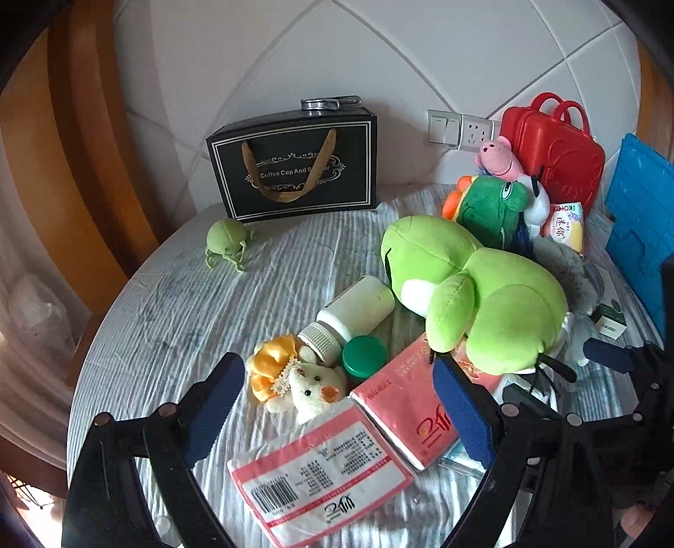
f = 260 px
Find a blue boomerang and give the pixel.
Not visible.

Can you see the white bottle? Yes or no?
Yes.

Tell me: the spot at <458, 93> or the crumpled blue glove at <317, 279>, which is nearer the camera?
Not in view.

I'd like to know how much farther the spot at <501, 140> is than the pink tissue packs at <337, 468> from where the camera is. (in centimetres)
18.1

